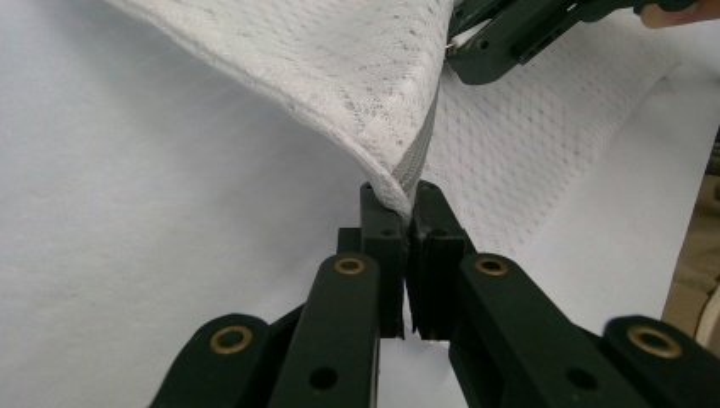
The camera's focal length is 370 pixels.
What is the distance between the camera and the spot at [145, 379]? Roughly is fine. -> Approximately 98 millimetres.
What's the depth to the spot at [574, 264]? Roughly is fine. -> Close to 169 millimetres.
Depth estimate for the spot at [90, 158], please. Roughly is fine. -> The depth is 107 millimetres.
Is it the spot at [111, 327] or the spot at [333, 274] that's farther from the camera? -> Probably the spot at [111, 327].
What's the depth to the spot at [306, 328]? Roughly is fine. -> Roughly 59 millimetres.
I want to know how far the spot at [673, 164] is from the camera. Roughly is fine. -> Approximately 220 millimetres.
